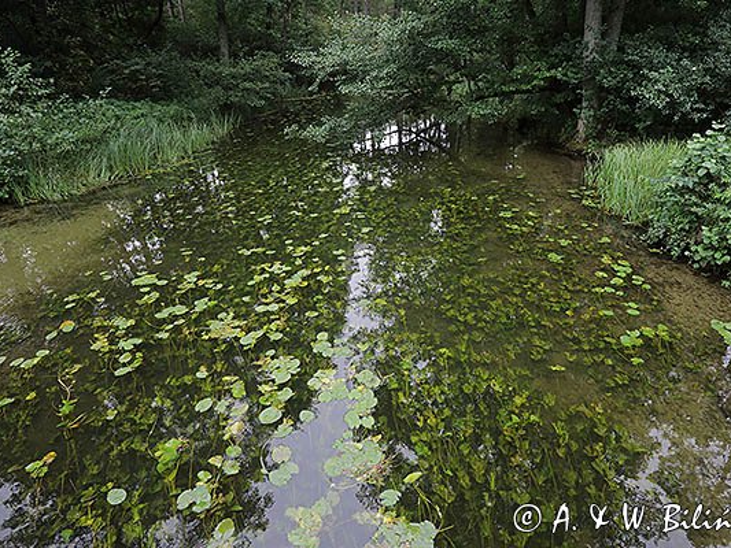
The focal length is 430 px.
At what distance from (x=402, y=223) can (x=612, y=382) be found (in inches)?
123

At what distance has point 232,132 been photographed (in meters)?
11.8

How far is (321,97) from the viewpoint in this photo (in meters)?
17.2

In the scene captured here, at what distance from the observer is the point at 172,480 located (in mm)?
2258

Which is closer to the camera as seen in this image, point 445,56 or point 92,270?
point 92,270

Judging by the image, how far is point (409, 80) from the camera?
25.9ft

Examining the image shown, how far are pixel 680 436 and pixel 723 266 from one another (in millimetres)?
2114

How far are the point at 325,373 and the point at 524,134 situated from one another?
8.02 metres

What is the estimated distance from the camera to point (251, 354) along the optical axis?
3.17 meters

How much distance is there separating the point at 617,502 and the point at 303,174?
6717 mm

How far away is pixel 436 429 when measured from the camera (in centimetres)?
246

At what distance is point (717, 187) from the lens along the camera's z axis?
12.2ft

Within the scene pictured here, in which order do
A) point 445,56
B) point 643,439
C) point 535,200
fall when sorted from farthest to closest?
point 445,56 → point 535,200 → point 643,439

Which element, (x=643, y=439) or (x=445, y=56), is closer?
(x=643, y=439)

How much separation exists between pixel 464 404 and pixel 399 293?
1.43m

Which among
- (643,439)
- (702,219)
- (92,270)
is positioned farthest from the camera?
(92,270)

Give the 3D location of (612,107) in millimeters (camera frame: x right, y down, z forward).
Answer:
(3879, -2616, 6606)

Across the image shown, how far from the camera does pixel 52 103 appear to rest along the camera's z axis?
23.8ft

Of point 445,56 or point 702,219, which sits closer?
point 702,219

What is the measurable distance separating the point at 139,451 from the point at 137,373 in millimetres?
754

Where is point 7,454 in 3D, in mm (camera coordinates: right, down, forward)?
(-2019, 1019, 2505)

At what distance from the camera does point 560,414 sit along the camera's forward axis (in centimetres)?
248

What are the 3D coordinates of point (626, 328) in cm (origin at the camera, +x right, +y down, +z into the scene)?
(195, 41, 314)
